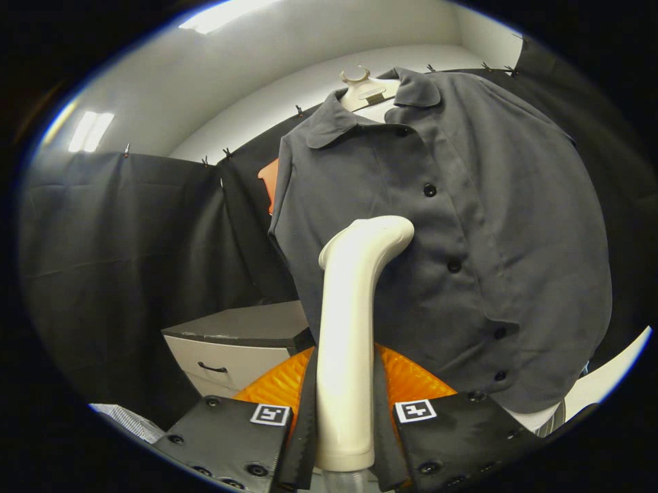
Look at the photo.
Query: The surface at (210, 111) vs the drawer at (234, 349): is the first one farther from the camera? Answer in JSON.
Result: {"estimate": true}
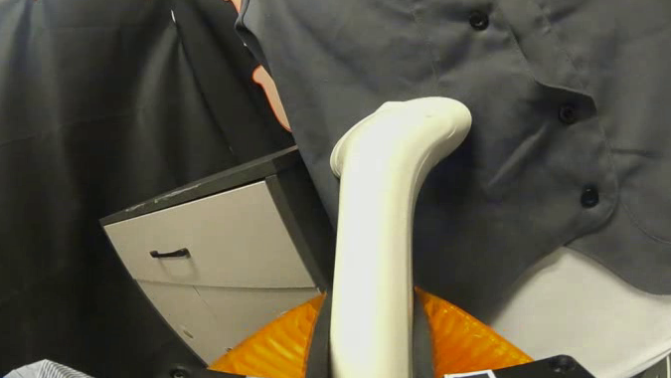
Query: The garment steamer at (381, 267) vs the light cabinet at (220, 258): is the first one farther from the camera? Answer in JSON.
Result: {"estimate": false}
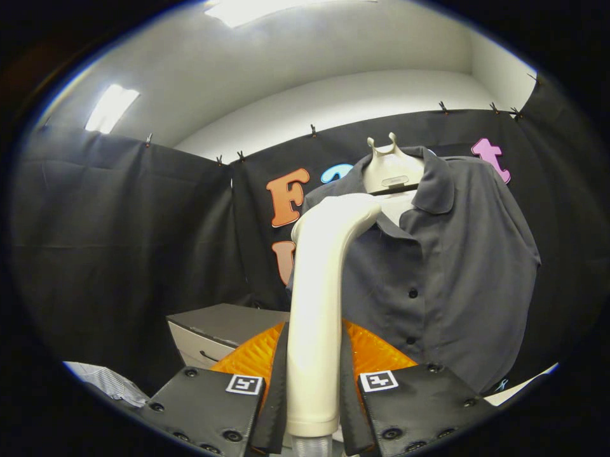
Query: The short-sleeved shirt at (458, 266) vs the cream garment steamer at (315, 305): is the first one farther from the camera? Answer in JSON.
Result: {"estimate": true}
